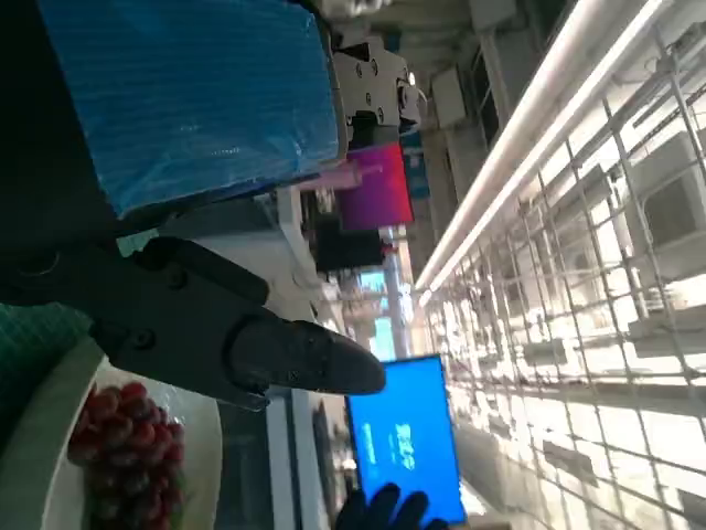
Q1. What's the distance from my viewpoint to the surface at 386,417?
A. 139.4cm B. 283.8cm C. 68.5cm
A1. A

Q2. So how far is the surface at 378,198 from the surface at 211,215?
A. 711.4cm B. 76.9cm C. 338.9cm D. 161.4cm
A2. B

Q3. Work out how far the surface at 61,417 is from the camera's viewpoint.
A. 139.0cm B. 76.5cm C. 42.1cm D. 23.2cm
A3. D

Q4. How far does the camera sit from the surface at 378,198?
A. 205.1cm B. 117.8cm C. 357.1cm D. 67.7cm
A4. A

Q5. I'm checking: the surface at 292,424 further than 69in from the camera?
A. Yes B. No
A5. B

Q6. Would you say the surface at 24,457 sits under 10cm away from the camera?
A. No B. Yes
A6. A

